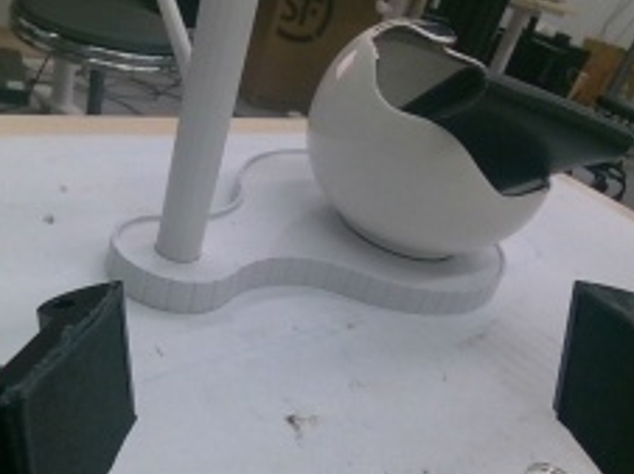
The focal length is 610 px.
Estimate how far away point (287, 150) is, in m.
0.418
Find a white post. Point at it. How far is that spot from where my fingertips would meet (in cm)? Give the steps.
Where the fingertips would meet: pixel (343, 354), depth ≈ 11.4 cm
White post: pixel (197, 158), depth ≈ 24.2 cm
Ahead = object depth - fingertip depth = 24.2 - 11.4 = 12.8 cm
Right of the fingertips ≈ -4.7 cm
Down from the fingertips ≈ -6.9 cm
Straight-line distance = sqrt(ahead^2 + right^2 + down^2) = sqrt(12.8^2 + (-4.7)^2 + (-6.9)^2) = 15.3 cm
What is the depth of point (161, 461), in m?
0.193
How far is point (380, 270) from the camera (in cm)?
31.2
